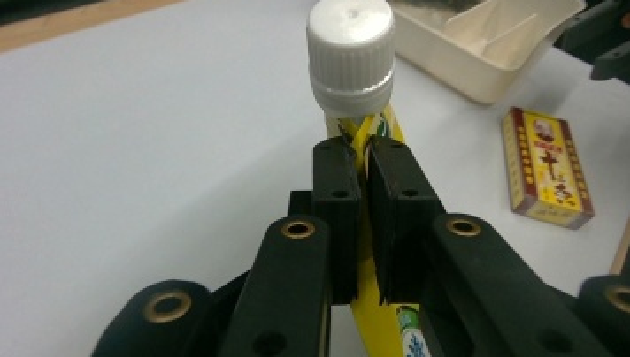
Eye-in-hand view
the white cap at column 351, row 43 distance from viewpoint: 0.098 m
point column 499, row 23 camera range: 0.464 m
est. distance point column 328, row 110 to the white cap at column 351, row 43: 0.024 m
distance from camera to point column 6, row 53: 0.353 m
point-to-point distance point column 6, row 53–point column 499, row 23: 0.518 m
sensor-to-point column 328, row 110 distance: 0.118 m
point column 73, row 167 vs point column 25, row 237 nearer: Point column 25, row 237
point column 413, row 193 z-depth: 0.085 m
